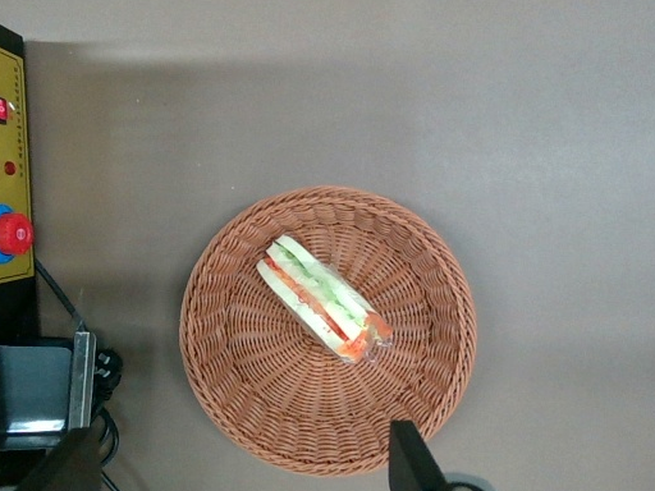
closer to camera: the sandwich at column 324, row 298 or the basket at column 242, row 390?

the sandwich

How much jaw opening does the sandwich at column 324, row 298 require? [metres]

around 0.052 metres

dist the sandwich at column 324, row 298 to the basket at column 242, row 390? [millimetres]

around 171 millimetres

